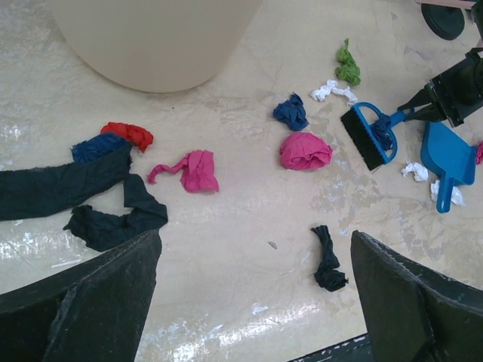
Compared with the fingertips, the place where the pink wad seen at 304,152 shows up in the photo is higher.
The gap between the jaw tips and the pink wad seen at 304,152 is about 289 millimetres.
